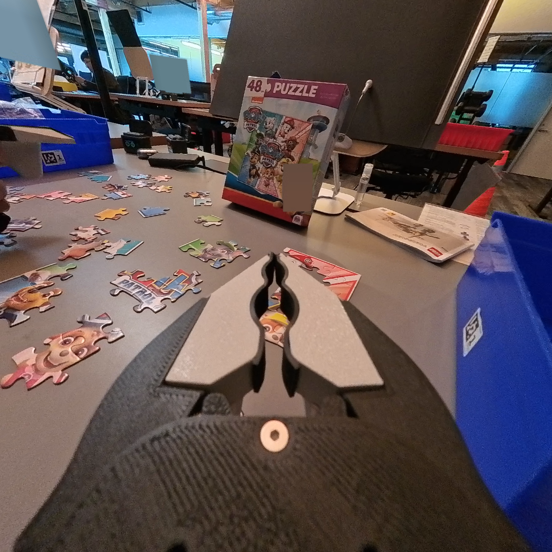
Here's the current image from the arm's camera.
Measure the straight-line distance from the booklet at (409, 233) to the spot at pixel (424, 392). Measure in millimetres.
439 millimetres

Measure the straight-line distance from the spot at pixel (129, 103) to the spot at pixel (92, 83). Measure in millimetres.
1952 millimetres

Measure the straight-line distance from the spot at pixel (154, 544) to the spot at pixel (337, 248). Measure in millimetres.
372 millimetres

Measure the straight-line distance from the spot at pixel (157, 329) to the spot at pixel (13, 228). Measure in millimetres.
306 millimetres

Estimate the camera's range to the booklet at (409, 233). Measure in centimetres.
43.2 centimetres

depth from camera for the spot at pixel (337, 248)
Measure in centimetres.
37.8 centimetres

